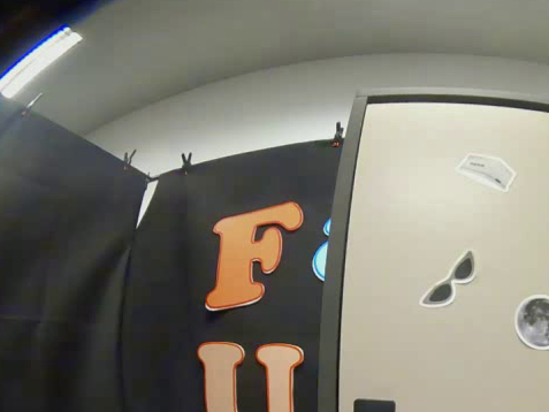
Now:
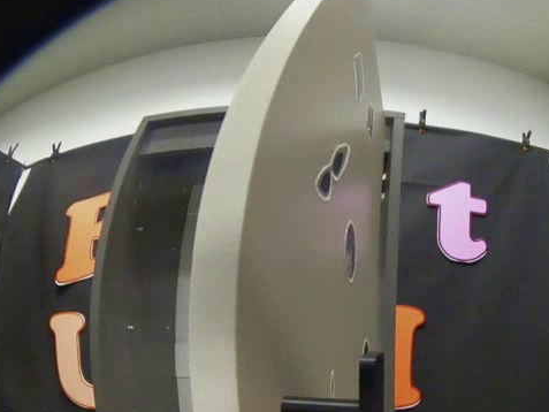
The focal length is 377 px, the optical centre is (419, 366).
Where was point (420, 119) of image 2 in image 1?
out of view
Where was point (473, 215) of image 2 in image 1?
out of view
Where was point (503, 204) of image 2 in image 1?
out of view
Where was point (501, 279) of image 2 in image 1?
out of view
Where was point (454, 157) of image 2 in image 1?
out of view
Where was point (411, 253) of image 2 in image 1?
out of view
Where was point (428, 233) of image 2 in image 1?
out of view
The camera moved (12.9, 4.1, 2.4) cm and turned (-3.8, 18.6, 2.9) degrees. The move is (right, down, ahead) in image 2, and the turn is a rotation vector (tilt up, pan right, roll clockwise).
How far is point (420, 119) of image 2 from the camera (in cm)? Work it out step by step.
Same point in image 1: out of view, so can't triangulate
Estimated depth ≈ 86.9 cm
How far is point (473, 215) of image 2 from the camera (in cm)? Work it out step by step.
Same point in image 1: out of view, so can't triangulate
Estimated depth ≈ 89.7 cm
